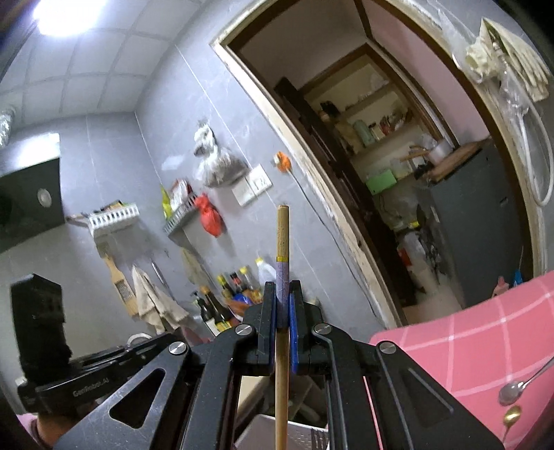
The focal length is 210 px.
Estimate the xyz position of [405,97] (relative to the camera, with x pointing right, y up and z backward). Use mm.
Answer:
(1064, 1136, -1279)

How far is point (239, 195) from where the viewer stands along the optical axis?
2.694ft

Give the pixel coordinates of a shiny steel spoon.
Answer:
(512, 389)

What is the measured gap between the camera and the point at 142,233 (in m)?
0.899

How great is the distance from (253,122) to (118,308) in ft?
3.048

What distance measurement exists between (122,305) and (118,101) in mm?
1245

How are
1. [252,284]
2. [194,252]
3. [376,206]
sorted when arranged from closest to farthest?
1. [252,284]
2. [194,252]
3. [376,206]

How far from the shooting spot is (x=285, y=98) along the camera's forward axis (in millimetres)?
1398

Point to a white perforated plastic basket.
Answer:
[305, 434]

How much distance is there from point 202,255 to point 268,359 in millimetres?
1081

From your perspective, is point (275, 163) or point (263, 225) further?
point (263, 225)

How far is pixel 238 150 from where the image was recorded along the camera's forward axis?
2.538ft

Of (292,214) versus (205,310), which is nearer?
(292,214)

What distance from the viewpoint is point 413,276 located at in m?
1.355

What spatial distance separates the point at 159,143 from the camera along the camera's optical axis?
1006mm

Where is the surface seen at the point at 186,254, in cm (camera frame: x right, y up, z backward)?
(-47.8, -10.8, -103.6)

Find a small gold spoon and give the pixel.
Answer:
[511,414]

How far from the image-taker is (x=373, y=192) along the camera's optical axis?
5.284 ft

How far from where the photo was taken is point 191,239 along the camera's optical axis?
1078 mm

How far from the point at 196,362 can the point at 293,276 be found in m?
0.774
